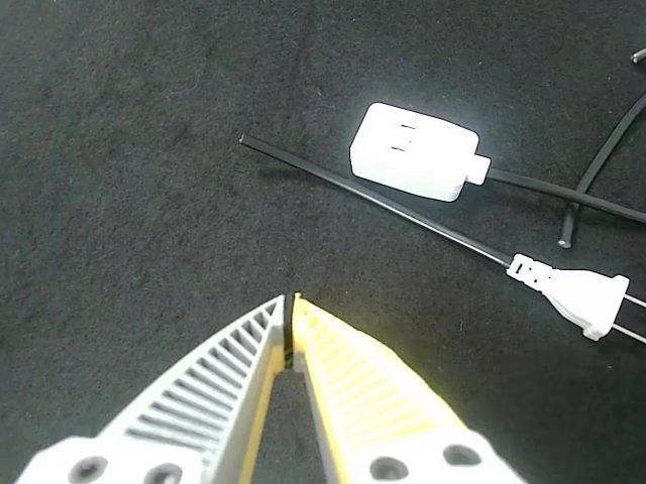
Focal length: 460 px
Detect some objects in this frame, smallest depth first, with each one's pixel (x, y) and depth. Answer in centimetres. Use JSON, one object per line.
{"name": "white power plug", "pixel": [593, 300], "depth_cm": 16.6}
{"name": "black cable", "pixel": [569, 222], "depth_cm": 18.8}
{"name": "white power plug", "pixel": [415, 153], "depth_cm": 19.1}
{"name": "black cable", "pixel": [496, 174], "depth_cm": 19.7}

